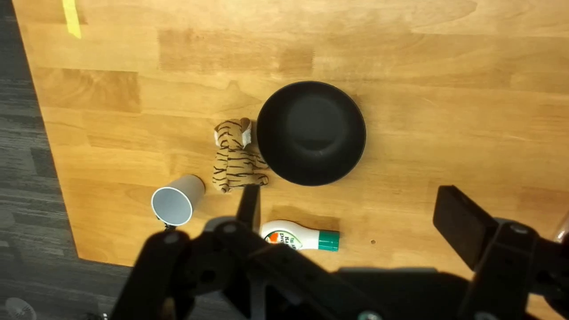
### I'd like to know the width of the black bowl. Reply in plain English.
I'd put it at 17.3 centimeters.

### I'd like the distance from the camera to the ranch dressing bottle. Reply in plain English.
I'd estimate 61.7 centimeters.

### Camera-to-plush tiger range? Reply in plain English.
The plush tiger sits about 54.0 centimeters away.

